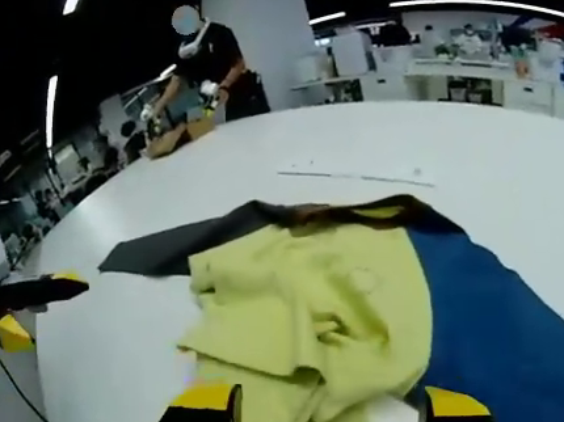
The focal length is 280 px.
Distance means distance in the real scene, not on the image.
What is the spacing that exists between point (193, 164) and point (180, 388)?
73.7cm

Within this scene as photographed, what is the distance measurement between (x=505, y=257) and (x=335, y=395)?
0.639 feet

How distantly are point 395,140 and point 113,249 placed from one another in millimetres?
615

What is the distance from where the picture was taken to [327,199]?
38.0 centimetres

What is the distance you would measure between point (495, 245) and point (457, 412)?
0.211 metres

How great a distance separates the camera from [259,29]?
8.383 feet

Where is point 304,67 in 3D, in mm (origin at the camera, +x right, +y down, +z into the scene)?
(173, -1434, 2496)

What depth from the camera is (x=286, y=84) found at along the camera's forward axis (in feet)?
9.222

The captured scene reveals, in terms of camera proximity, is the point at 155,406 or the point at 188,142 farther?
the point at 188,142

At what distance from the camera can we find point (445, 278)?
7.77 inches

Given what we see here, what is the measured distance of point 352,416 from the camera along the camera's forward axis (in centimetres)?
13.3

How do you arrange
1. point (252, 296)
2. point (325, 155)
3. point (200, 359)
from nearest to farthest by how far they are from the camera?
point (200, 359) < point (252, 296) < point (325, 155)

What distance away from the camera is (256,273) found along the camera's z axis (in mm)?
251

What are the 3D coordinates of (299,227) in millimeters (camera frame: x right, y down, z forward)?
(21, 19, 327)

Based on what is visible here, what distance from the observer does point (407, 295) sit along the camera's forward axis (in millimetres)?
192

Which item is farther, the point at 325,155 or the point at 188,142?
the point at 188,142

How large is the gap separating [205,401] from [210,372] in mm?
105

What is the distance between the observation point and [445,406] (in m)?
0.062

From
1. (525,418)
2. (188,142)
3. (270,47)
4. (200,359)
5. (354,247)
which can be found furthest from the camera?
(270,47)

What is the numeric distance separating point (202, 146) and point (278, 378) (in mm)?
1038

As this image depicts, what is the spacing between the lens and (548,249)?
0.563 ft

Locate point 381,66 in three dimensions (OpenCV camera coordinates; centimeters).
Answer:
(75.9, -125.0, 200.5)

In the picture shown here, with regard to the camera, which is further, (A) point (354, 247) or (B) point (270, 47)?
(B) point (270, 47)
